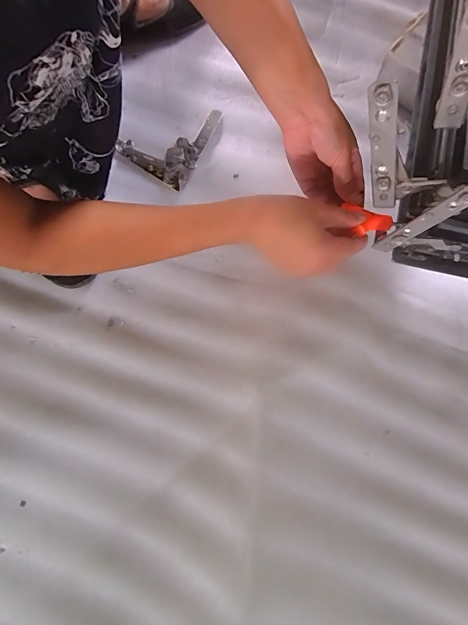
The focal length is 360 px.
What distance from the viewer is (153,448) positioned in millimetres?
434

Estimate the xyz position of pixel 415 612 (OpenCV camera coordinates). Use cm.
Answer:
(19.7, 32.5, 38.9)

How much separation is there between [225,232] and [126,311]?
0.202 m

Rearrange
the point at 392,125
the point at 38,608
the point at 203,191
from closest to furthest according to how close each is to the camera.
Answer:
the point at 392,125 → the point at 38,608 → the point at 203,191

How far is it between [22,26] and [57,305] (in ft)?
1.249

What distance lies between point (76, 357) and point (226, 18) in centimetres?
40.2

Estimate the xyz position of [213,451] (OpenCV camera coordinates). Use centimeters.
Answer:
(-2.3, 15.7, 40.8)

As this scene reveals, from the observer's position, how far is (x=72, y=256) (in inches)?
12.82

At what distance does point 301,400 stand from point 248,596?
0.192 metres

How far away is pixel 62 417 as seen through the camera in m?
0.455

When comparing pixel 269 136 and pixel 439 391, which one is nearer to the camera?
pixel 439 391

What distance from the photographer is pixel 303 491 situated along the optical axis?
39.0 cm

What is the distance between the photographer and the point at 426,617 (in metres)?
0.389

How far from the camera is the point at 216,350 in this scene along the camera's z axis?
0.451 meters

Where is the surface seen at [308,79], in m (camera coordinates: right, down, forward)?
(0.071, -0.223, 0.344)

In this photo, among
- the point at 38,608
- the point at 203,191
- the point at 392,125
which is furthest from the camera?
the point at 203,191

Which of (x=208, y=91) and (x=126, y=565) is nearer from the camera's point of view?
(x=126, y=565)

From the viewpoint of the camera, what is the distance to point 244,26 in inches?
12.67

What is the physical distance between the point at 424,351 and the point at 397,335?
0.041 m

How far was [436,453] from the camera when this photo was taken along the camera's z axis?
1.387ft

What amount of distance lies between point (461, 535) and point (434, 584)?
6.1 centimetres

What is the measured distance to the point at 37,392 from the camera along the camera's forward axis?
45.9 centimetres

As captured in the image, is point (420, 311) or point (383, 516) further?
point (420, 311)
